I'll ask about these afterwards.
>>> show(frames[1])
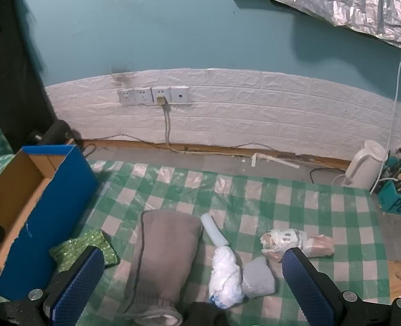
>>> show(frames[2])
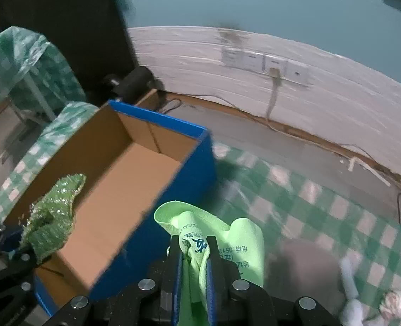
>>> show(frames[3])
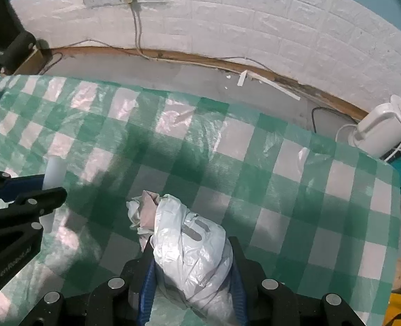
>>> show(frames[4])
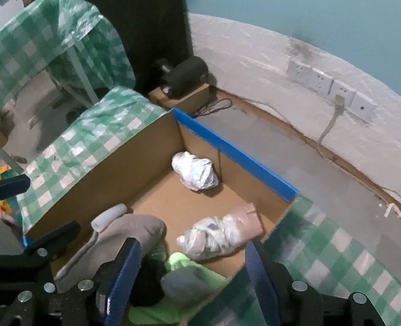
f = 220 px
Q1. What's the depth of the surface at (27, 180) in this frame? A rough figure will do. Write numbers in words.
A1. Six inches

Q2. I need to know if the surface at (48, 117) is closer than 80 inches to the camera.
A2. Yes

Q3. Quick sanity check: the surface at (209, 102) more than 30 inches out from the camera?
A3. Yes

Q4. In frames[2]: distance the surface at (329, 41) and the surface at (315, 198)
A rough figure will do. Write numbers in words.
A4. Twenty-two inches

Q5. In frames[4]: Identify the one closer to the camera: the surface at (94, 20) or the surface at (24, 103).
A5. The surface at (94, 20)

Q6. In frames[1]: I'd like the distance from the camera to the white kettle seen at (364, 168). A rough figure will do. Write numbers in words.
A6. Twenty-seven inches

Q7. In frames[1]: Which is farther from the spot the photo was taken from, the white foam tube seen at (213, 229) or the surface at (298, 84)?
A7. The surface at (298, 84)

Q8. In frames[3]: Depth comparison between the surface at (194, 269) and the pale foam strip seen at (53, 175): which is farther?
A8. The pale foam strip seen at (53, 175)

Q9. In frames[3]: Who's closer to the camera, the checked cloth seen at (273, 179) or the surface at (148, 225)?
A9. The surface at (148, 225)

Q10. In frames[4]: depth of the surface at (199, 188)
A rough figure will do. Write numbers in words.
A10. Thirteen inches

